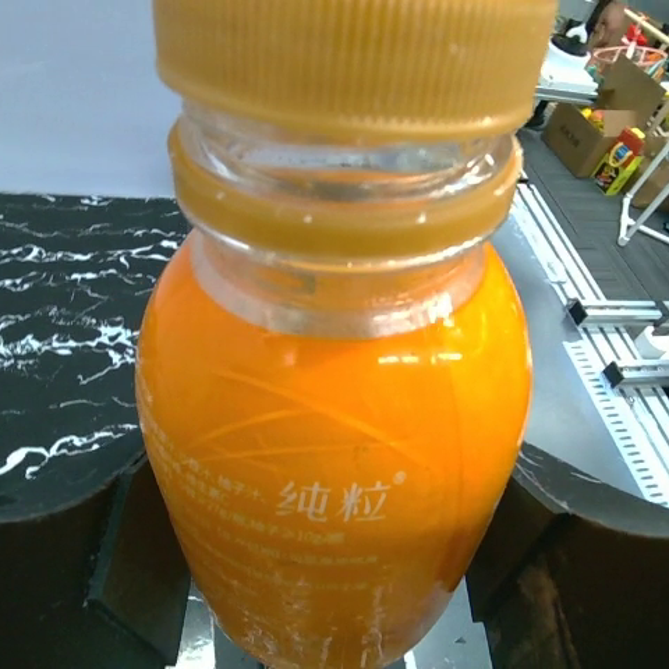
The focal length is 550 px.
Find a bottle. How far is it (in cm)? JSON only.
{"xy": [332, 356], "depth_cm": 6.5}
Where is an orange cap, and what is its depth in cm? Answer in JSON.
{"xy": [407, 70], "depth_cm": 4.8}
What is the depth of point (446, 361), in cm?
6.8
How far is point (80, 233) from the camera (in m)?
0.707
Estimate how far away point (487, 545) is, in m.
0.101
